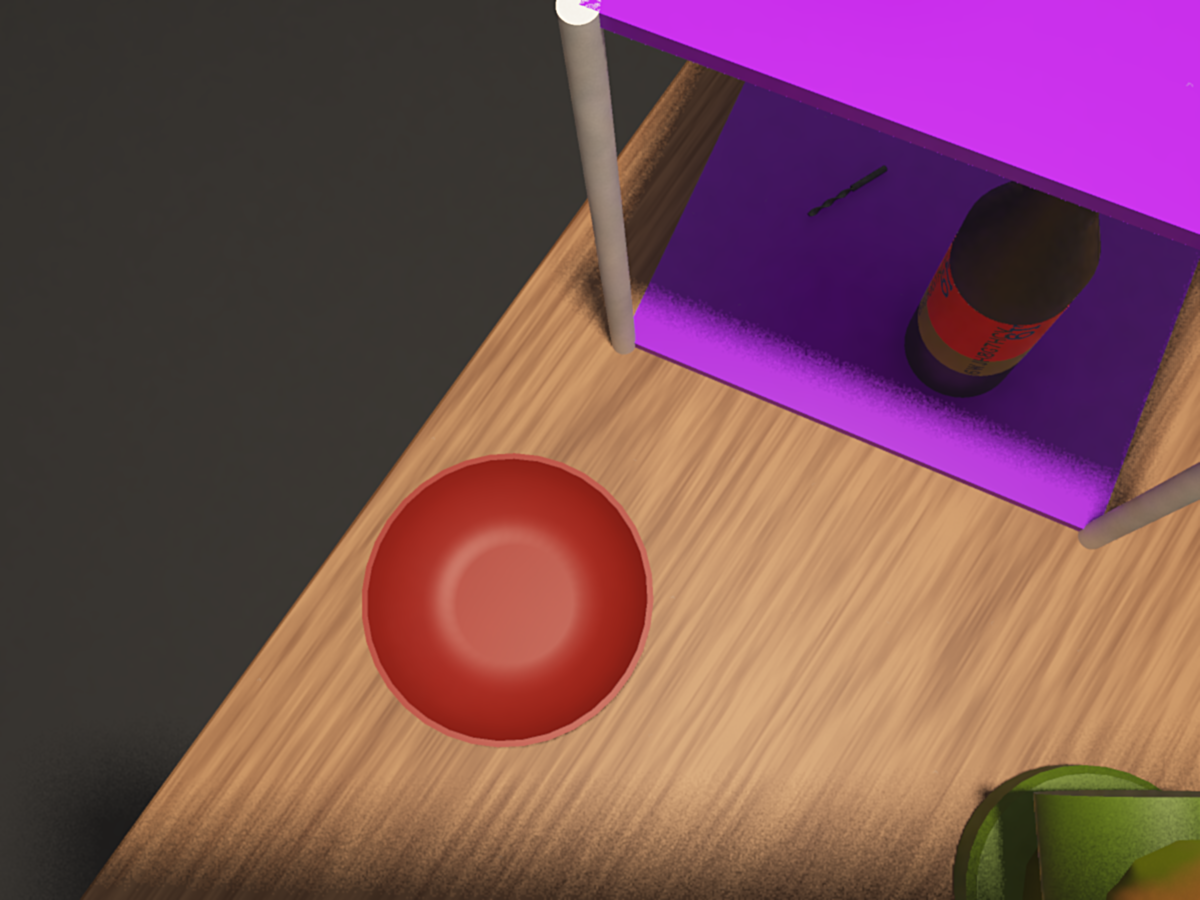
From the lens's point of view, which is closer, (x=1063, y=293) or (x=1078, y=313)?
(x=1063, y=293)

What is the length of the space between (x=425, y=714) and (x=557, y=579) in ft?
0.329

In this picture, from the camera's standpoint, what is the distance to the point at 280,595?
1.506 meters

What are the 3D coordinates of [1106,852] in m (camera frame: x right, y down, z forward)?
(0.197, 0.156, 0.466)

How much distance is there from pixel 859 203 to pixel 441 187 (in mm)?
1033

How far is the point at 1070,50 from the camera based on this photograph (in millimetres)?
358

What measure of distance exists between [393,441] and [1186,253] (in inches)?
41.89

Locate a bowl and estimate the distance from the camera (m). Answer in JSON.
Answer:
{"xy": [507, 600], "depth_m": 0.646}

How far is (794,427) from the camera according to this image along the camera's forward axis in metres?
0.664

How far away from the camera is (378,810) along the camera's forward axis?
0.628 m

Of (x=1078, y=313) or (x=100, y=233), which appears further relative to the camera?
(x=100, y=233)

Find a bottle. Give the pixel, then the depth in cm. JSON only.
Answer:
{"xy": [1000, 288], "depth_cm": 51.7}

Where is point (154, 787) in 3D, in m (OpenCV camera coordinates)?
(-0.541, 0.410, 1.458)

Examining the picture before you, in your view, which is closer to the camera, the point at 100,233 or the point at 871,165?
the point at 871,165

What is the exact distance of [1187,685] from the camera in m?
0.617

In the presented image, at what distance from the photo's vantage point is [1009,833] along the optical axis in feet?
1.879

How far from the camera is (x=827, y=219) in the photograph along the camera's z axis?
683 mm

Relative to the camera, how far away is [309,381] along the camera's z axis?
1572 millimetres

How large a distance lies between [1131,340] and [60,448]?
4.444 ft
